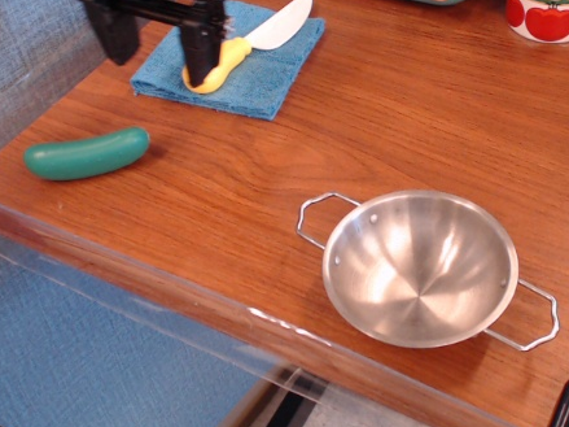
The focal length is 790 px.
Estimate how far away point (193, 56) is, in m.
0.468
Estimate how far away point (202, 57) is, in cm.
46.7
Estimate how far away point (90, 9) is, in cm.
47.1
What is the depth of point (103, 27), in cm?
47.8
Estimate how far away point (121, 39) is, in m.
0.496
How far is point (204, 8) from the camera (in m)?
0.452
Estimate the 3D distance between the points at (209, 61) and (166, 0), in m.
0.045
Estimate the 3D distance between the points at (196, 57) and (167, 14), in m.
0.030
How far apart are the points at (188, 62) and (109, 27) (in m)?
0.055
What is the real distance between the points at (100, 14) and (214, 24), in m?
0.073
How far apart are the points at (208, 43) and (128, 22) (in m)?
0.070
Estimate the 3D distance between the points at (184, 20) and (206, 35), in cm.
1.5
